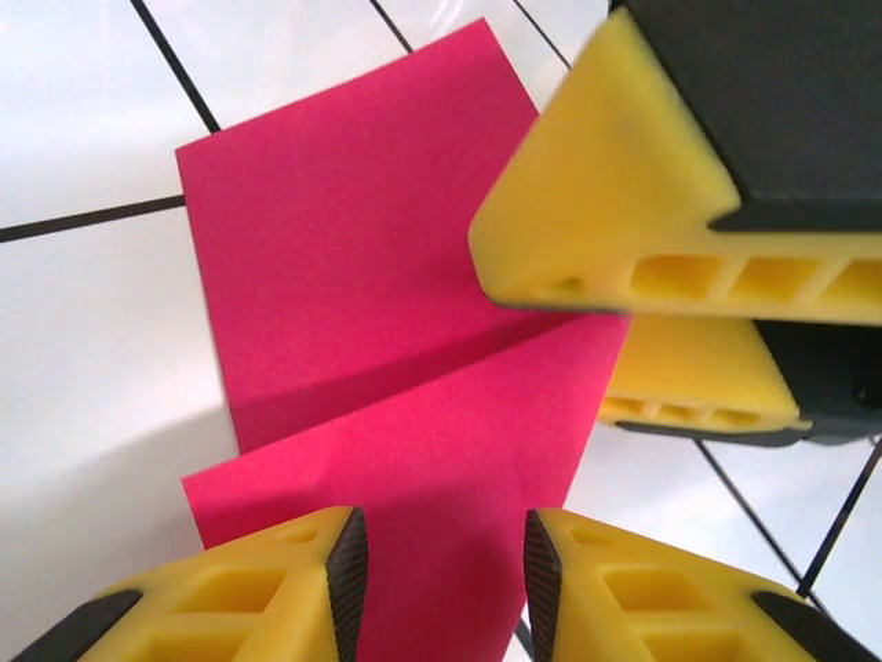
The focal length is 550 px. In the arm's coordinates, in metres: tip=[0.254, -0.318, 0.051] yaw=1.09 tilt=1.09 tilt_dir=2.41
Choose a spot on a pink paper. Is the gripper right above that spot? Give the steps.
Pink paper: pixel (445, 462)
Going straight down, the gripper lands at: (413, 548)
Gap right in the image ≈ 0.003 m
Gap up in the image ≈ 0.014 m
Image right, in the arm's axes = (cos(yaw), sin(yaw)) = (cos(1.09), sin(1.09)) = (0.462, 0.887)
Image up, in the arm's axes = (-sin(yaw), cos(yaw)) = (-0.887, 0.462)
Move = gap right × image right + gap up × image up = 0.003 × (0.462, 0.887) + 0.014 × (-0.887, 0.462) = (-0.011, 0.009) m
Target = tip + move = (0.254, -0.318) + (-0.011, 0.009) = (0.243, -0.309) m
Length of the move = √((-0.011)² + 0.009²) = 0.014 m
Lined up (within 0.02 m)? 0.014 < 0.02, so yes
